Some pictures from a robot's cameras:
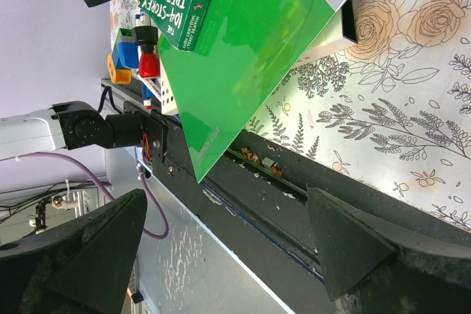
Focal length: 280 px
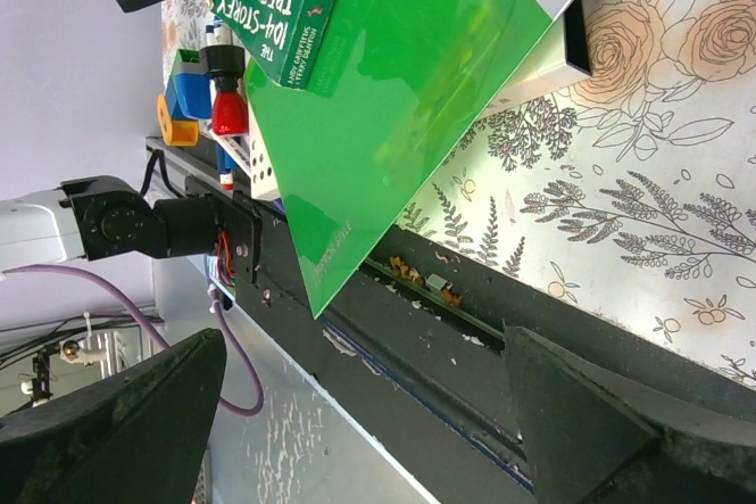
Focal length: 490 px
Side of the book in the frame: right.
